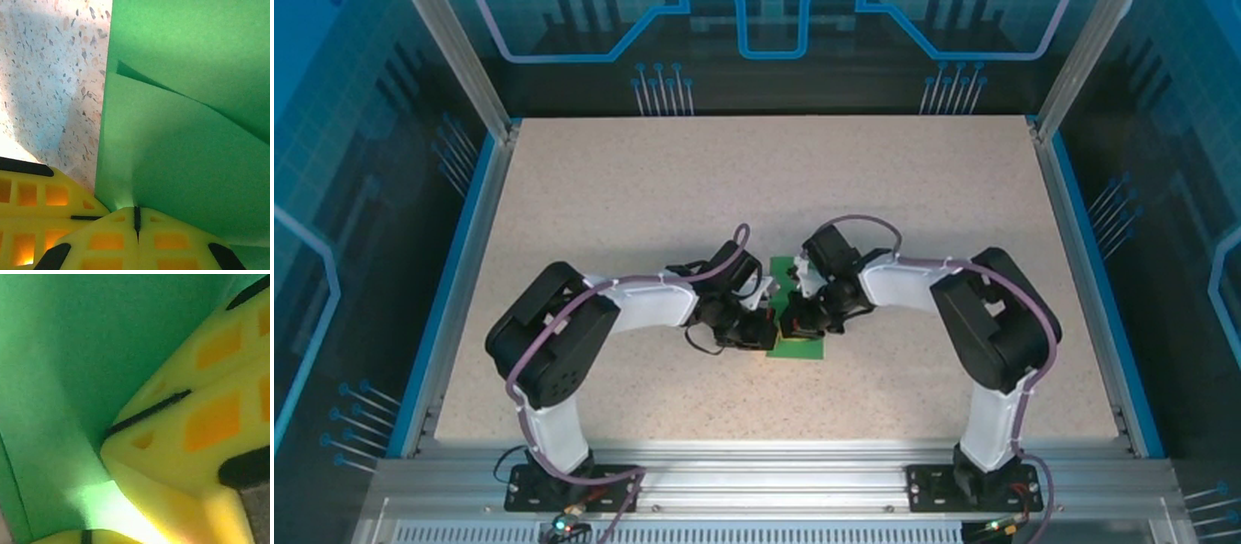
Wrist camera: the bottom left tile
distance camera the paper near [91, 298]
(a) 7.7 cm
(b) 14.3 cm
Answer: a
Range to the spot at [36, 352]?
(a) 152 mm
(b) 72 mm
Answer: b
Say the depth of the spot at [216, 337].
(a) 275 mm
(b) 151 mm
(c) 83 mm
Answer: c
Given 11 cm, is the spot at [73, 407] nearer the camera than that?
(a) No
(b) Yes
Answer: b
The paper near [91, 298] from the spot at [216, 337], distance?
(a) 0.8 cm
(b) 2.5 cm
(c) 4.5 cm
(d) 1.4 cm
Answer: b
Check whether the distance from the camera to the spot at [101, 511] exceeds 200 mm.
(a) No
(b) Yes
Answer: a
